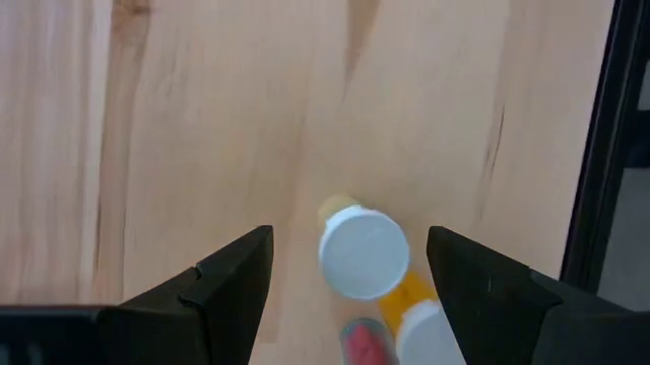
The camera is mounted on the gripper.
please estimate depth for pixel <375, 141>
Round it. Pixel <375, 141> sits about 16 centimeters away.
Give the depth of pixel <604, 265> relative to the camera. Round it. Looks like 18 centimeters.
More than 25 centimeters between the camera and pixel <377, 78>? nope
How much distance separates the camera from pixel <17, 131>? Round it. That's 15 centimeters.
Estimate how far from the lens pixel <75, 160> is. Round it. 15 centimeters.
